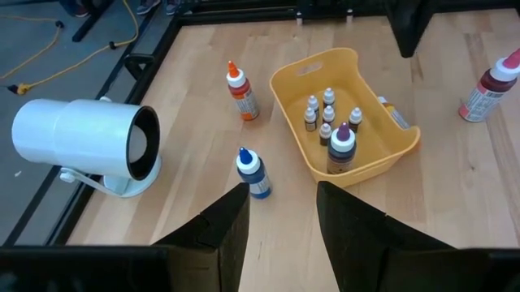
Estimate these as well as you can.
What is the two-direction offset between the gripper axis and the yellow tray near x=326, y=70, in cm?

9 cm to the right / 3 cm up

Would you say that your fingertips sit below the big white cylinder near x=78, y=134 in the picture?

yes

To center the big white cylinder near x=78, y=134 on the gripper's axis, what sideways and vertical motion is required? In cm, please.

24 cm to the left / 4 cm down

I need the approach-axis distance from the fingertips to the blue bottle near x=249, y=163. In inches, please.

8 in

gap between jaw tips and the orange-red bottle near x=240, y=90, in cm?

33 cm

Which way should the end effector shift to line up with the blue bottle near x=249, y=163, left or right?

left

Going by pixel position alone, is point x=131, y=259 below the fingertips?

yes

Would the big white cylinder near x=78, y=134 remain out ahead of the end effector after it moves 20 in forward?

no

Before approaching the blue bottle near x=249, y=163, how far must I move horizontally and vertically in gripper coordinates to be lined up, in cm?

3 cm to the left / 7 cm down

